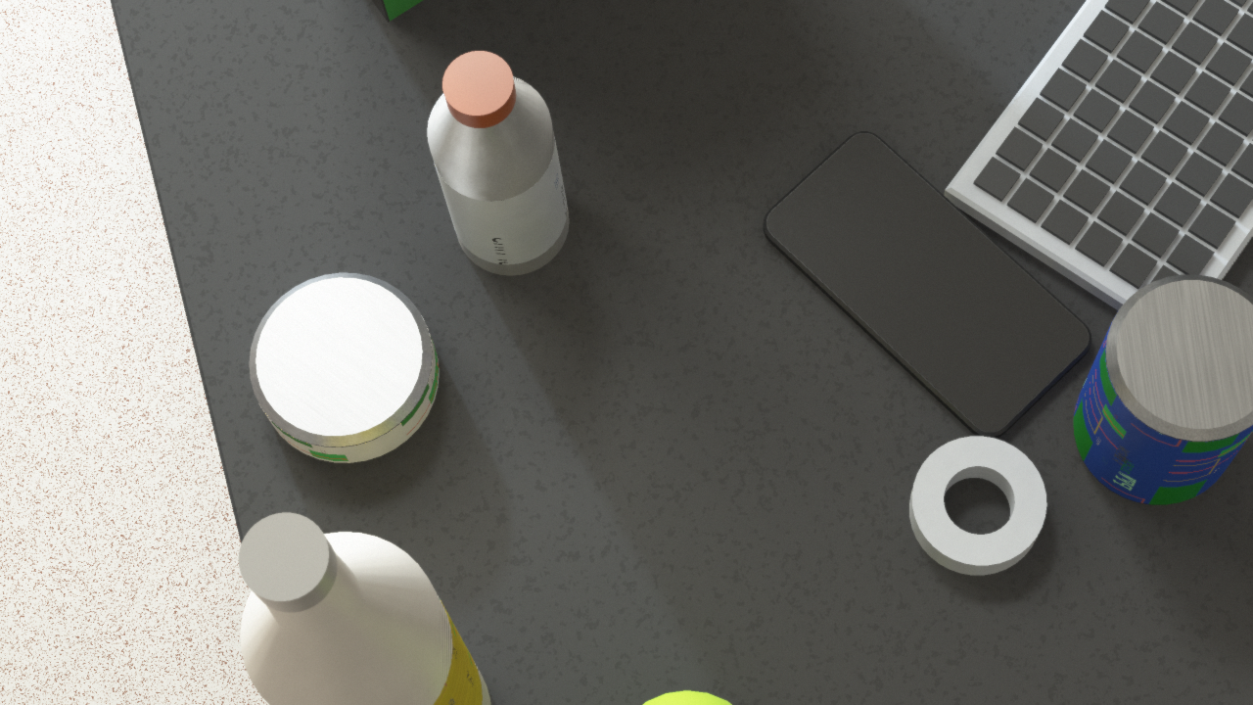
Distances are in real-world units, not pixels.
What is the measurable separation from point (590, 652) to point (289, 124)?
0.30 metres

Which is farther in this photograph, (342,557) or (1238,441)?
(1238,441)

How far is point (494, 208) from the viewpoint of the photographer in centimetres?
103.5

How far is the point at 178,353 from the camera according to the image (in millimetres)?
1864

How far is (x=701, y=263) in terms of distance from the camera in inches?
43.80

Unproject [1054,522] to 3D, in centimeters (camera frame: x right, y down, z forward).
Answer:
(19.6, 7.8, 106.4)

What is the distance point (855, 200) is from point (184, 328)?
89.3 cm

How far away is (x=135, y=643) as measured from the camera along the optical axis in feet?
5.87

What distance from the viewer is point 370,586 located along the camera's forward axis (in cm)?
83.2

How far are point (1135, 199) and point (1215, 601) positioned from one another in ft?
0.63

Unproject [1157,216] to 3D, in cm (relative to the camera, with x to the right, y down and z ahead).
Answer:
(25.0, -6.4, 109.1)

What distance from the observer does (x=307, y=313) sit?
107.6cm

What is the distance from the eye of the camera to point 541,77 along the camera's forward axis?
1.15 metres

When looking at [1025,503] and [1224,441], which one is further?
[1025,503]

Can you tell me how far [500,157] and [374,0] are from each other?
195 mm

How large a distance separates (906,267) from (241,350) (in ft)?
1.05

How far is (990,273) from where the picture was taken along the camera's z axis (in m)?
1.09

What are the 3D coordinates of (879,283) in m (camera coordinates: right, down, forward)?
(0.119, -0.033, 1.096)

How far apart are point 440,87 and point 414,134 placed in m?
0.03

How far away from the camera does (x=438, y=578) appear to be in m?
1.07

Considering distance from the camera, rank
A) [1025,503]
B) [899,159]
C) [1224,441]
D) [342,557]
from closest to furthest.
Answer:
1. [342,557]
2. [1224,441]
3. [1025,503]
4. [899,159]

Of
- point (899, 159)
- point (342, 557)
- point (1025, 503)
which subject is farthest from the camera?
point (899, 159)
